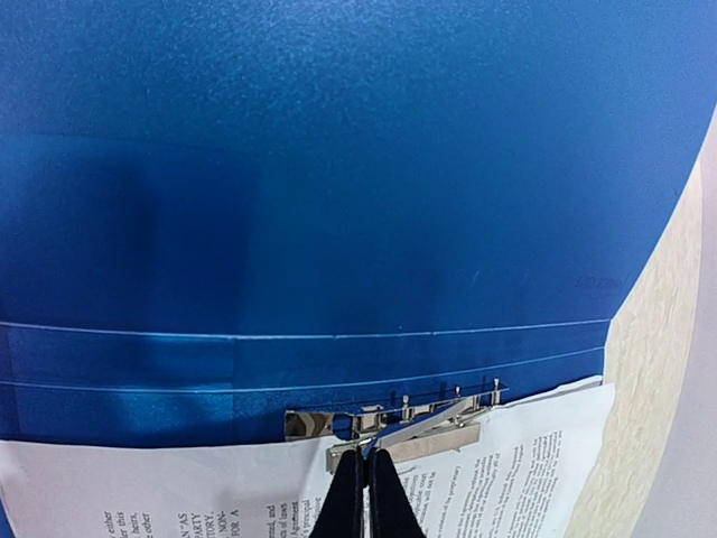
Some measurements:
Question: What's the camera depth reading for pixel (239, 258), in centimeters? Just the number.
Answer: 10.0

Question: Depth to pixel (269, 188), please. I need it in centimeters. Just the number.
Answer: 9.5

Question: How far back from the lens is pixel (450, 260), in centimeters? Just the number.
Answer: 13.0

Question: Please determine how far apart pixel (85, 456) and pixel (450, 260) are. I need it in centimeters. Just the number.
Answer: 13.5

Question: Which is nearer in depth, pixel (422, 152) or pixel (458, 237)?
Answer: pixel (422, 152)

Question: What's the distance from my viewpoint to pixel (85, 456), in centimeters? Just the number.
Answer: 8.3

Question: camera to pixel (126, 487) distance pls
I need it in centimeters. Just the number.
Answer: 8.9

